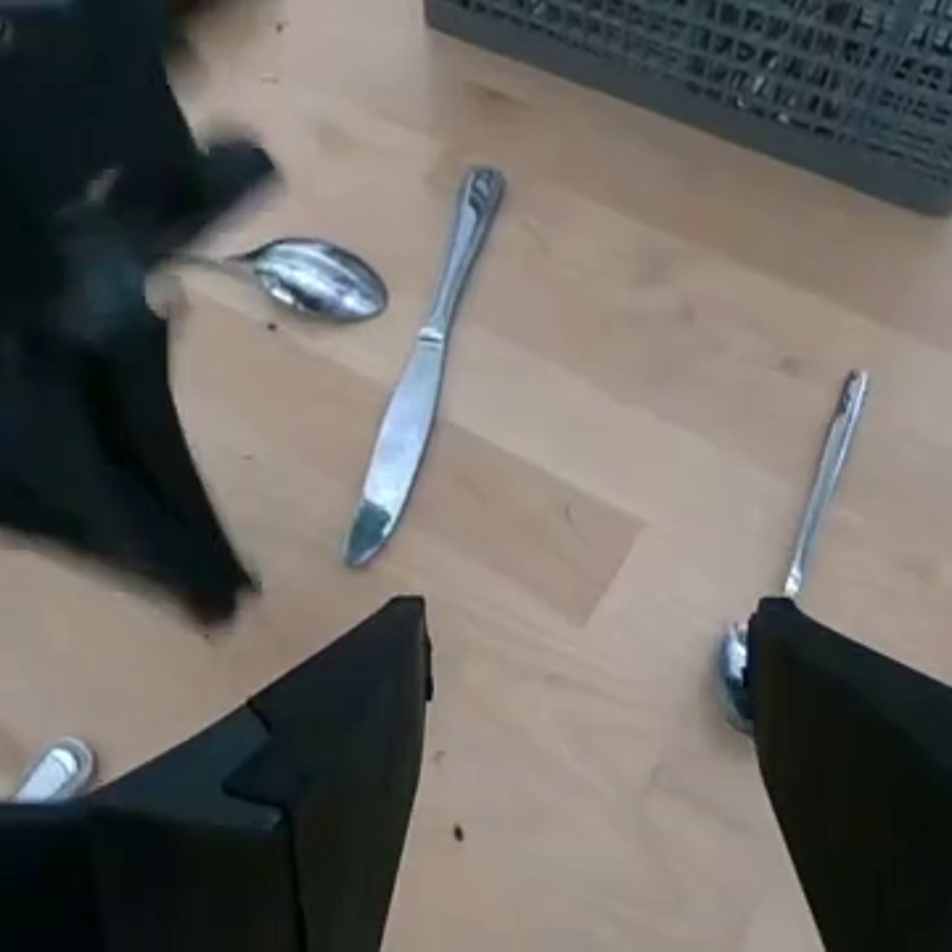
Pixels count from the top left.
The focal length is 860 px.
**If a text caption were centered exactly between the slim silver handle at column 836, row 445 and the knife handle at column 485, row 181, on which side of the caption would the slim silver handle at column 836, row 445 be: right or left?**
right

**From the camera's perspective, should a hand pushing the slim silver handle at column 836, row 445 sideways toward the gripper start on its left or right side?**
right

